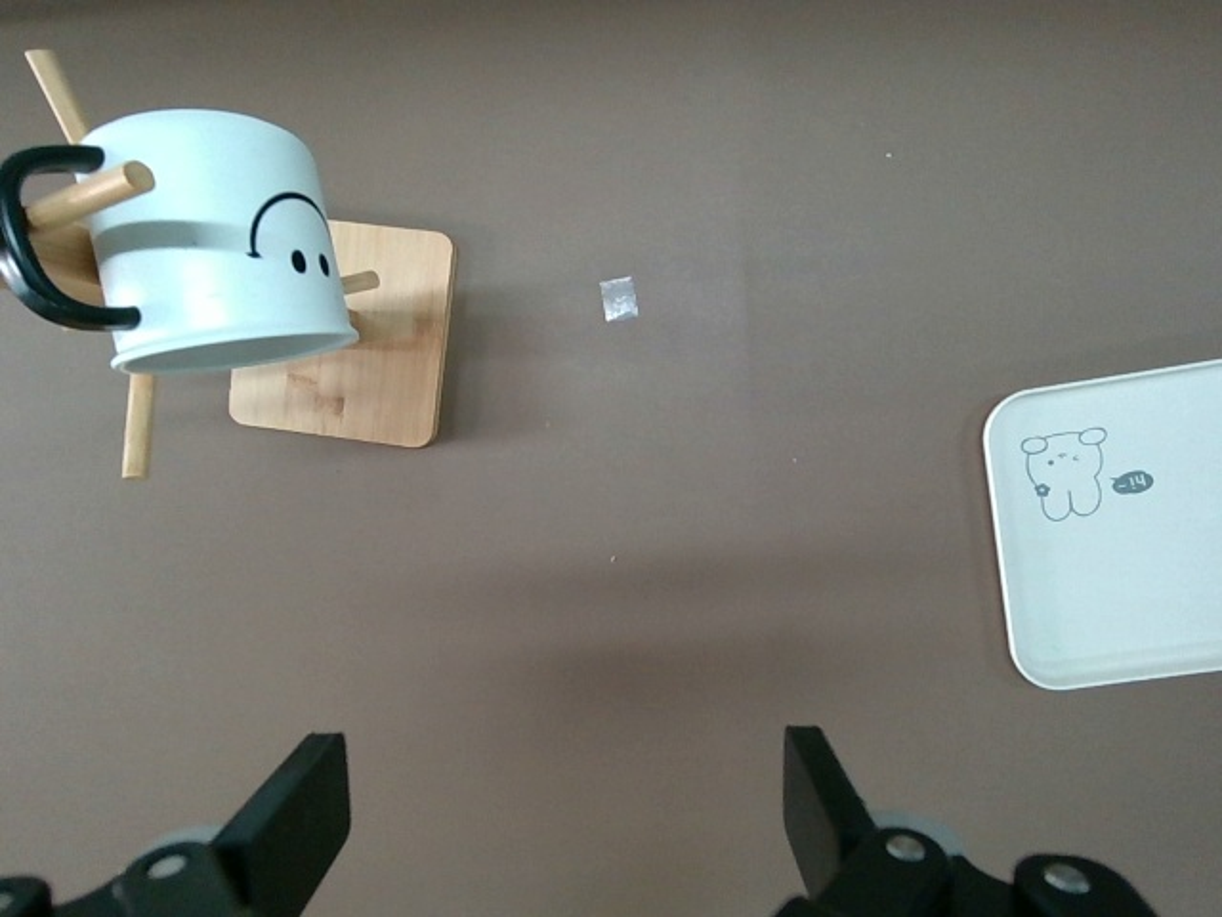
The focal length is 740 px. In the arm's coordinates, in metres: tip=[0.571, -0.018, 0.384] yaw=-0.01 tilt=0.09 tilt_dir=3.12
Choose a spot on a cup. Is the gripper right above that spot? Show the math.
Cup: at (218, 272)
Where the gripper would land: (649, 503)
Offset right in the picture ≈ -0.147 m
Offset up in the picture ≈ 0.127 m
Picture right, in the arm's axes = (cos(yaw), sin(yaw)) = (cos(-0.01), sin(-0.01)) = (1.000, -0.010)
Picture up, in the arm's axes = (-sin(yaw), cos(yaw)) = (0.010, 1.000)
Move = offset right · picture right + offset up · picture up = -0.147 · (1.000, -0.010) + 0.127 · (0.010, 1.000) = (-0.146, 0.128) m
New position = tip + move = (0.571, -0.018) + (-0.146, 0.128) = (0.425, 0.110) m
Length of the move = √((-0.146)² + 0.128²) = 0.194 m
Lined up (within 0.02 m)? 0.194 ≥ 0.02, so no
